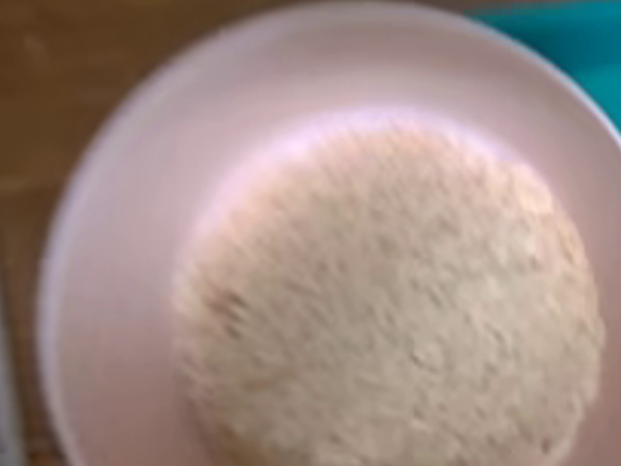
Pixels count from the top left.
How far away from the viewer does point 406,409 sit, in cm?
21.7
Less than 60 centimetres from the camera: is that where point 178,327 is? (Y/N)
Y
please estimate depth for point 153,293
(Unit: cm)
22.0
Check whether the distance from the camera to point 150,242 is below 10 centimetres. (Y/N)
N
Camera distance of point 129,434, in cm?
20.7
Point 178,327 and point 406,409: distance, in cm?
5.3
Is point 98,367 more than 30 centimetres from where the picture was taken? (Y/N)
N
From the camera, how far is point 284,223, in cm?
22.8
